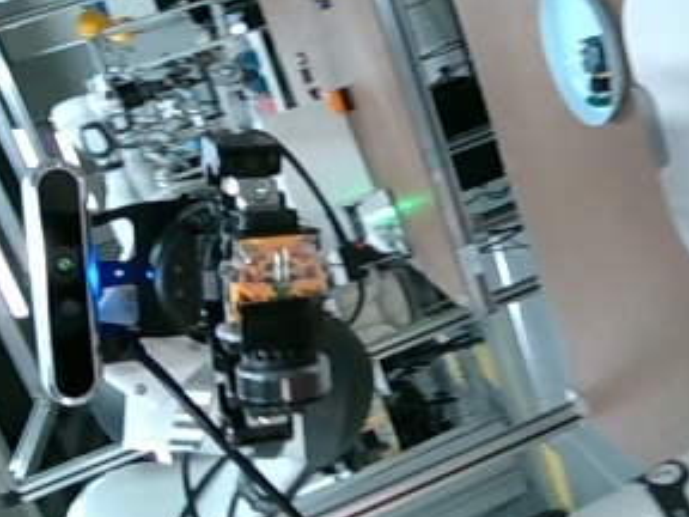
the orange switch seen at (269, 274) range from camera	37.0cm
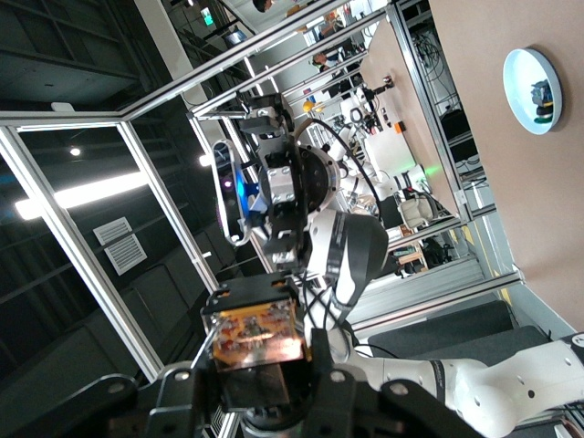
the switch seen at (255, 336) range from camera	13.5cm
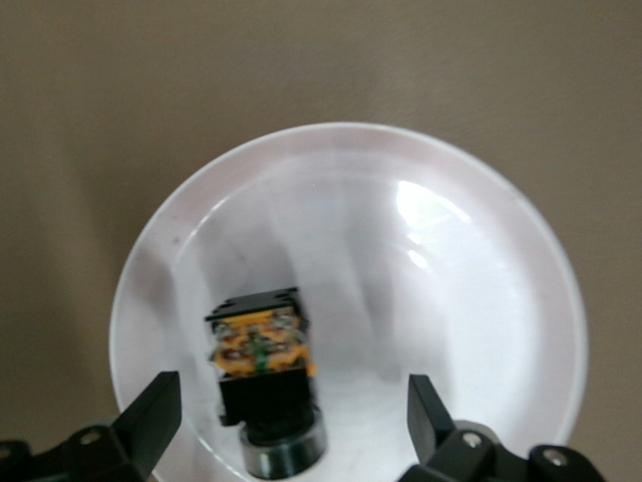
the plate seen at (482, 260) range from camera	15.7cm
